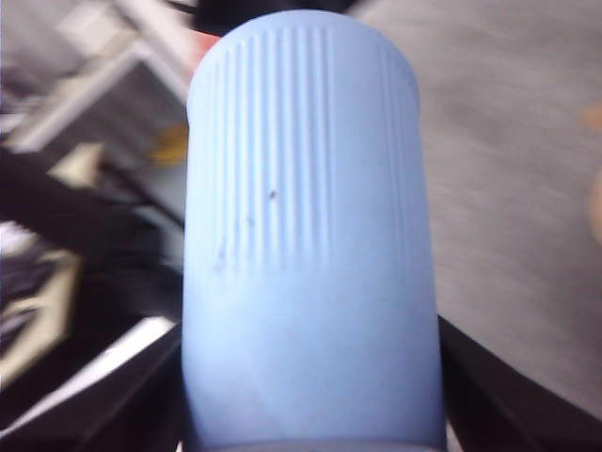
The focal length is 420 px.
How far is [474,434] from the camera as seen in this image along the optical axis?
80 millimetres

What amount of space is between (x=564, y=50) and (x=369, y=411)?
1.635 ft

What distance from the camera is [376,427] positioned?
7.1 cm

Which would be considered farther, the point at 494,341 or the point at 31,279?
the point at 31,279

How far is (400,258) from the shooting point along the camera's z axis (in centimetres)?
8.2

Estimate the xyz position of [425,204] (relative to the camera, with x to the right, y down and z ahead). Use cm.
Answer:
(2.6, -0.5, 9.7)

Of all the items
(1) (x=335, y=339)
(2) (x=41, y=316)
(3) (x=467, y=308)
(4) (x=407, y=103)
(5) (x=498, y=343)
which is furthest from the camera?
(2) (x=41, y=316)

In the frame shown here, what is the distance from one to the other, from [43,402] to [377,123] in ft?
2.785

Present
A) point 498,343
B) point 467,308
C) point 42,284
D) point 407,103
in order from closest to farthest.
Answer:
point 407,103
point 498,343
point 467,308
point 42,284

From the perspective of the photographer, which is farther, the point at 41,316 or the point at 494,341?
the point at 41,316

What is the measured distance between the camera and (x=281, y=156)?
80mm

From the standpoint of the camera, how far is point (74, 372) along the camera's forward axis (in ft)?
2.279

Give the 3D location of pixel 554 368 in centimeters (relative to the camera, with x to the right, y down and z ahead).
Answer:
(16.3, 9.6, 28.5)

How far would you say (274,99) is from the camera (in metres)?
0.083

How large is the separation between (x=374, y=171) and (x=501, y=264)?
30.4 centimetres

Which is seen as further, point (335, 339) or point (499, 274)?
point (499, 274)

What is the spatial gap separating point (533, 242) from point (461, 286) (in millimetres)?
66

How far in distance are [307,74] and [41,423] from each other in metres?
0.074

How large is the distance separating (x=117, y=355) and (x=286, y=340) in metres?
0.595

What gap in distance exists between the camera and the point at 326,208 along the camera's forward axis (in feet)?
0.256

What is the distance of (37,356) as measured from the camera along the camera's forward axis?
711 mm

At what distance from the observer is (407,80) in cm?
10.0

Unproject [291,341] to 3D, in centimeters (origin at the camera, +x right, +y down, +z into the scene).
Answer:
(-0.3, 2.0, 7.3)
